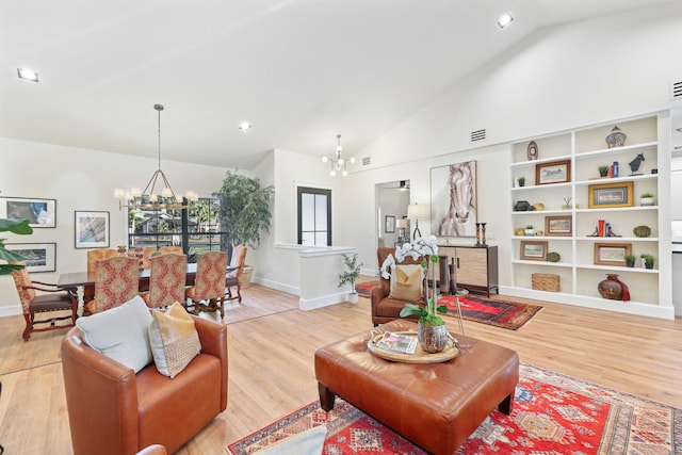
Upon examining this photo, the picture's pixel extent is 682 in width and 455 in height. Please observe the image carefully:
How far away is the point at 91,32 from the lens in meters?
3.21

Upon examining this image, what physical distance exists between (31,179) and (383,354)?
612 centimetres

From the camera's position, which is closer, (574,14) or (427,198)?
(574,14)

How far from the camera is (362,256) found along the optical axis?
779cm

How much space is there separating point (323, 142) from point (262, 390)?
537 cm

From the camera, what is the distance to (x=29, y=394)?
2.46 m

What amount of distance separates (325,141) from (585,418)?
6.03 metres

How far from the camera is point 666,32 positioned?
160 inches

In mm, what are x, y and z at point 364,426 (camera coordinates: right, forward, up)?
(156, 2027, -1299)

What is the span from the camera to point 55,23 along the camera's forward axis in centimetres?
306

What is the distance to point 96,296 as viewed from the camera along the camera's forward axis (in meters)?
3.36

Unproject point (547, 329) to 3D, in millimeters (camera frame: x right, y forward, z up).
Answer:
(2505, 3777, -1243)

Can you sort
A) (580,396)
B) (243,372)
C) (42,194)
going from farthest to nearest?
(42,194) → (243,372) → (580,396)

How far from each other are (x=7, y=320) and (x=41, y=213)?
1.62m

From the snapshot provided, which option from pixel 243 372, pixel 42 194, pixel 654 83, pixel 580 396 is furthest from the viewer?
pixel 42 194

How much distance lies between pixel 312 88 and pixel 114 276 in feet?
12.4

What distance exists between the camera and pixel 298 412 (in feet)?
7.16

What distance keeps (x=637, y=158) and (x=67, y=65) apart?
7427mm

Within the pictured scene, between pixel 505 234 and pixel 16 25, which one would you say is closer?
pixel 16 25

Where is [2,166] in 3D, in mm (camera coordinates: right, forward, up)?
(-5083, 4672, 913)

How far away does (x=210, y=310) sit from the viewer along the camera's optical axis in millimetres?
4551

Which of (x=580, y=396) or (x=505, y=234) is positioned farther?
(x=505, y=234)

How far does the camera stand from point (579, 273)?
4.96m
